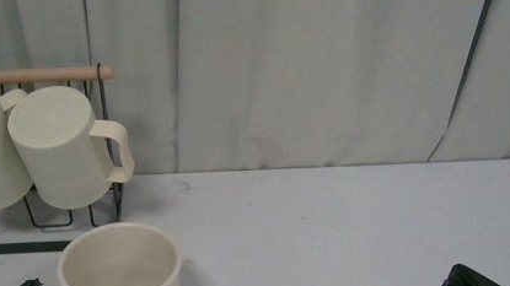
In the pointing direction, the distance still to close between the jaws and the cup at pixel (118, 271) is 26.0 cm.
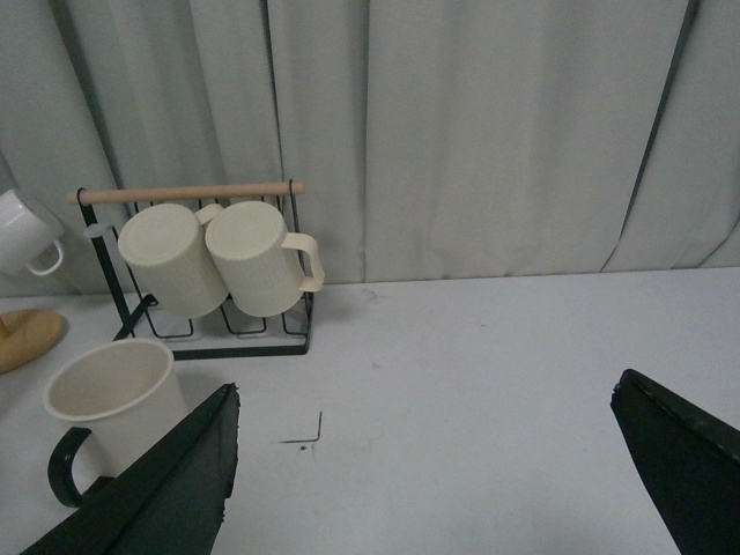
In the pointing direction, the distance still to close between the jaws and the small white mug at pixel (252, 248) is 30.2 cm.
